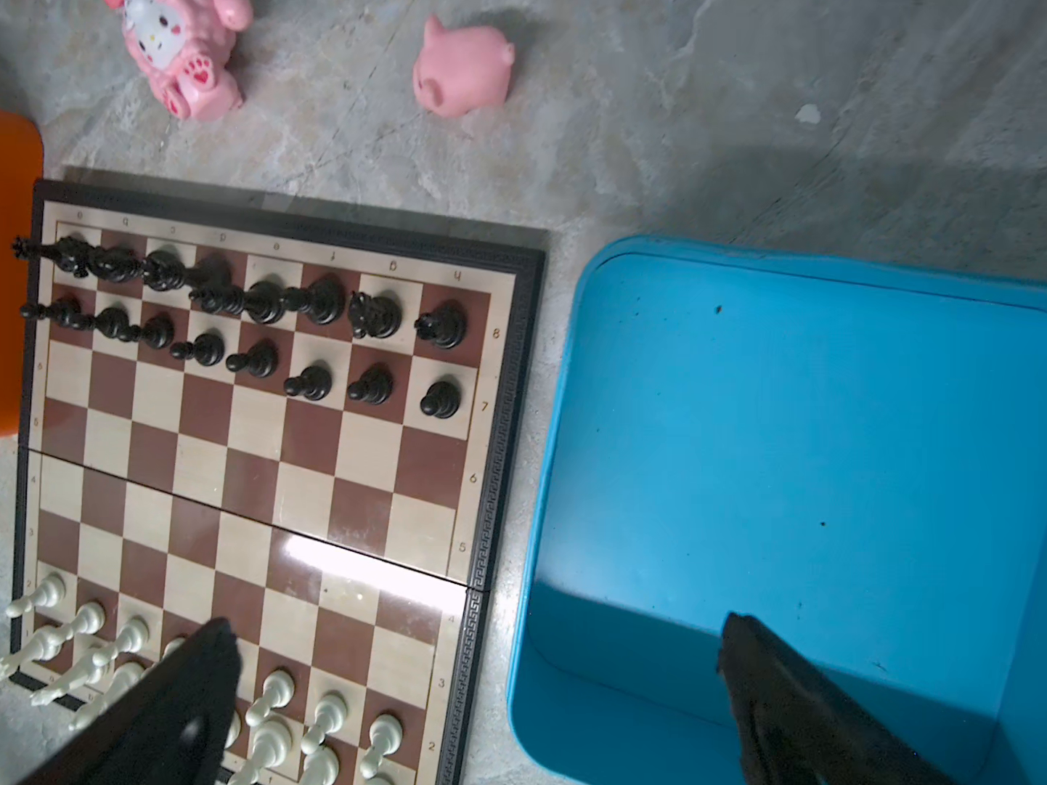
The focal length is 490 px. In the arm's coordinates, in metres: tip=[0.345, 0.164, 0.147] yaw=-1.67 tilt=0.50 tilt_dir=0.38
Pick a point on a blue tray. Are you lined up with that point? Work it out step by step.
Blue tray: pixel (817, 427)
Where the gripper would land: (527, 512)
Error right in the picture ~ 0.109 m
Error up in the picture ~ 0.023 m
Picture right, in the arm's axes = (cos(yaw), sin(yaw)) = (cos(-1.67), sin(-1.67)) = (-0.099, -0.995)
Picture up, in the arm's axes = (-sin(yaw), cos(yaw)) = (0.995, -0.099)
Move = error right * picture right + error up * picture up = 0.109 * (-0.099, -0.995) + 0.023 * (0.995, -0.099) = (0.012, -0.111) m
New position = tip + move = (0.345, 0.164) + (0.012, -0.111) = (0.357, 0.053) m
Distance to move = sqrt(0.012**2 + (-0.111)**2) = 0.112 m
Lined up (within 0.02 m)? 0.112 >= 0.02, so no
